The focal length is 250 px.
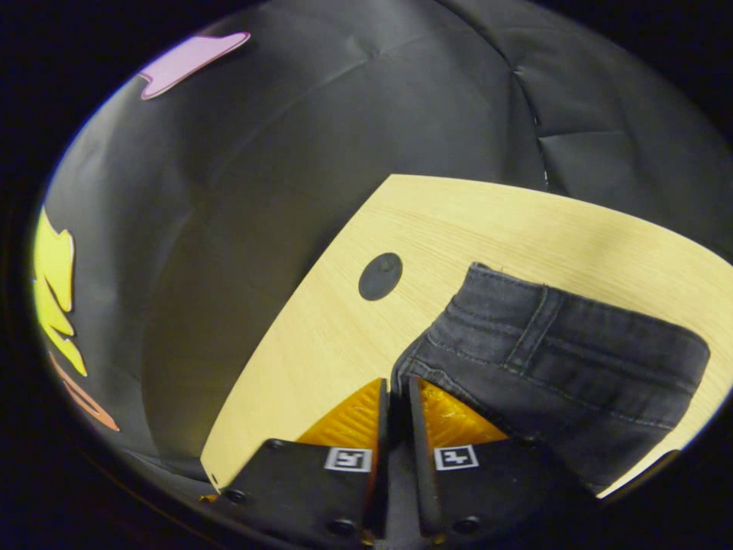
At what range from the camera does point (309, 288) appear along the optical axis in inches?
12.56

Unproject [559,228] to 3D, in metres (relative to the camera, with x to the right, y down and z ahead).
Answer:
(0.130, -0.038, 0.126)

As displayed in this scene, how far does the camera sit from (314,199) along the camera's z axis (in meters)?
0.315

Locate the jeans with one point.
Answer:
(562, 367)

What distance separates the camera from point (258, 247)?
29.9cm

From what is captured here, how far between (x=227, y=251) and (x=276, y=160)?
142 millimetres

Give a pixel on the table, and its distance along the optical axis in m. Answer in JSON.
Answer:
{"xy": [502, 221], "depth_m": 0.165}

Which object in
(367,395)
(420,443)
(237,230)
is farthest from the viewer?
(237,230)

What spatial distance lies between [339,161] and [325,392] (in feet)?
1.039

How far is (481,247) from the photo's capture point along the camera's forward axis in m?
0.167

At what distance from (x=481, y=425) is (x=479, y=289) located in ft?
0.315

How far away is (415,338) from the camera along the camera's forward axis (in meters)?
0.165

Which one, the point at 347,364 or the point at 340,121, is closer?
the point at 347,364

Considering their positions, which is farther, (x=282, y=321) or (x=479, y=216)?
(x=282, y=321)

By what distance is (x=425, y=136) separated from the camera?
1.040ft

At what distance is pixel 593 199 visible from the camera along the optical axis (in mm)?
401

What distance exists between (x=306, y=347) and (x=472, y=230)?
0.703ft

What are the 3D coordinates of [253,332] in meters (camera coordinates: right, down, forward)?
(-0.175, 0.097, 0.337)

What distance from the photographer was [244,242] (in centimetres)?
28.5
